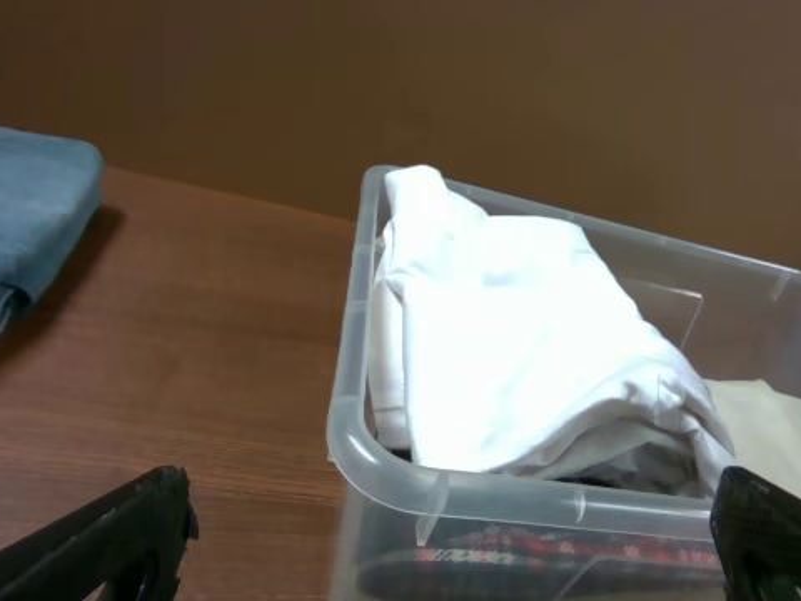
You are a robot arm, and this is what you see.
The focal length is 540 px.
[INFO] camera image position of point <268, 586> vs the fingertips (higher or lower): lower
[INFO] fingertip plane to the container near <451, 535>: 5 centimetres
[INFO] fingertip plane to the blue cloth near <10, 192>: 29 centimetres
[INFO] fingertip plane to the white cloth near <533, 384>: 11 centimetres
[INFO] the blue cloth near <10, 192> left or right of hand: left
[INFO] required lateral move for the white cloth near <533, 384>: right
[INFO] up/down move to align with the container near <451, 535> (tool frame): down 6 centimetres
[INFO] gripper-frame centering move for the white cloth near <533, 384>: right 3 centimetres / down 6 centimetres
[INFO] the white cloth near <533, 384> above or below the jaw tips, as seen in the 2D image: above
